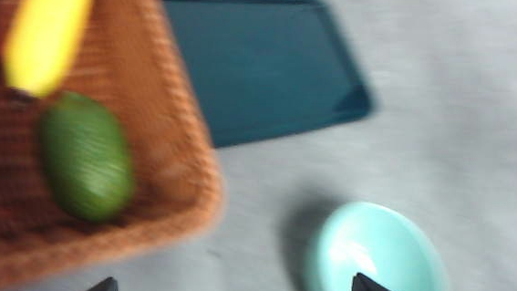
Given the avocado seen at column 86, row 157 and the wicker basket seen at column 176, row 142, return the one closer to the camera. Answer: The avocado.
What's the 3D distance the wicker basket seen at column 176, row 142 to the yellow banana seen at column 46, row 25? Answer: 11.6 cm.
What's the actual width across the avocado seen at column 86, row 157? Answer: 5.3 cm.
How long is the avocado seen at column 86, row 157 at its longest point? Answer: 9.0 cm.
